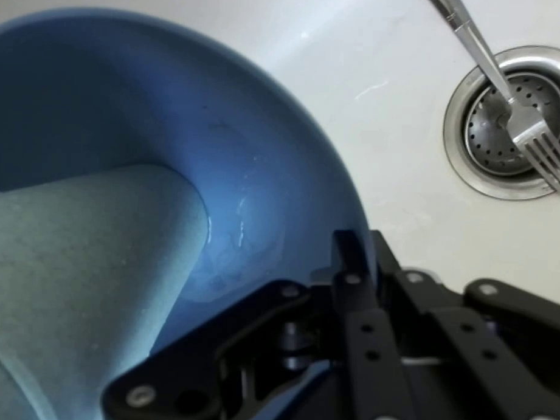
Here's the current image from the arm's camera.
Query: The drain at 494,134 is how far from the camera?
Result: 354 mm
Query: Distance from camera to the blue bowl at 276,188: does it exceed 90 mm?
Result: yes
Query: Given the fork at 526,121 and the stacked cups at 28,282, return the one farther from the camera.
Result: the fork
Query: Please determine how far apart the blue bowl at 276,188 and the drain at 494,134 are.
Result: 240 mm
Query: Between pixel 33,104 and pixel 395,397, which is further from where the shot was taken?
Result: pixel 33,104
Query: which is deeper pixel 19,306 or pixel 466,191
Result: pixel 466,191
